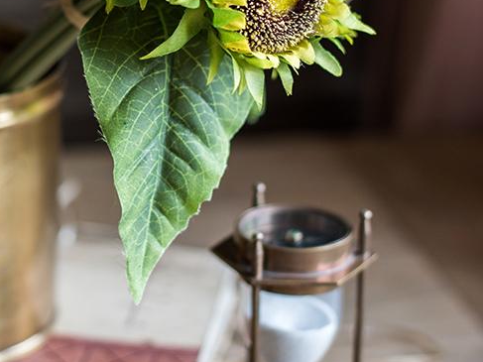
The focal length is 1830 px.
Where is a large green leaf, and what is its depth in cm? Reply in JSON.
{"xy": [159, 125], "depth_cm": 68.4}
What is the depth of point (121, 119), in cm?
67.8
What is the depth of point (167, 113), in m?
0.686
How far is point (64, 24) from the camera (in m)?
0.759
